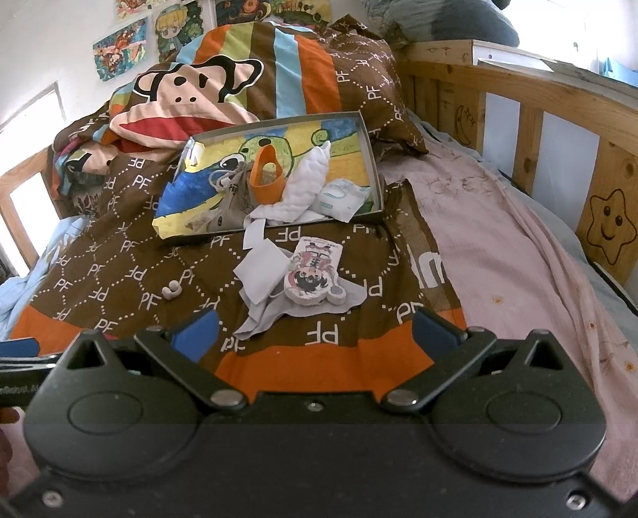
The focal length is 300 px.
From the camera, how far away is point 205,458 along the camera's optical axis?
41 millimetres

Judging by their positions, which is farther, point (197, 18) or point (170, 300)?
point (197, 18)

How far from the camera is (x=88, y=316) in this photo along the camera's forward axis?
0.273m

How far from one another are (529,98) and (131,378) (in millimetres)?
577

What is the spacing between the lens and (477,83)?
1.714 feet

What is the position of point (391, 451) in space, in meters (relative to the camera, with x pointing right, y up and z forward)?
(0.012, -0.034, 0.044)

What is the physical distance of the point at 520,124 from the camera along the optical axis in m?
0.420

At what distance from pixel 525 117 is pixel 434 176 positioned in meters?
0.204

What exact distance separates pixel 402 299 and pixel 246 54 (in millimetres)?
685

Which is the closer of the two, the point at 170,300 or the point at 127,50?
the point at 170,300

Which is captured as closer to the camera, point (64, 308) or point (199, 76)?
point (64, 308)

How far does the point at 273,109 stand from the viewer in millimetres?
585

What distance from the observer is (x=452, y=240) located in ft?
1.037

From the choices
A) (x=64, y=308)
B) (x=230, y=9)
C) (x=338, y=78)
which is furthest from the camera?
(x=230, y=9)

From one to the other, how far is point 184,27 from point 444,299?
1.566 metres

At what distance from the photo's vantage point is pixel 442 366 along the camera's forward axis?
0.226 ft

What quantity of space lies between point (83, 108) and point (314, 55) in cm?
152.0

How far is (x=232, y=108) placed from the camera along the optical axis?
0.593 meters

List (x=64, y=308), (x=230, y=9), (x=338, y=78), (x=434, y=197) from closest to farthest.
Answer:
(x=64, y=308)
(x=434, y=197)
(x=338, y=78)
(x=230, y=9)

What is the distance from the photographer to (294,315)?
249mm

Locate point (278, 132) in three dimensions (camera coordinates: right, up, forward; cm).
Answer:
(-8.2, 21.9, 53.0)

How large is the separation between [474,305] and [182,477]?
245 mm

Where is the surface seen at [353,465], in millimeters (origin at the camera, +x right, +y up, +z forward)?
(5, -35, 41)
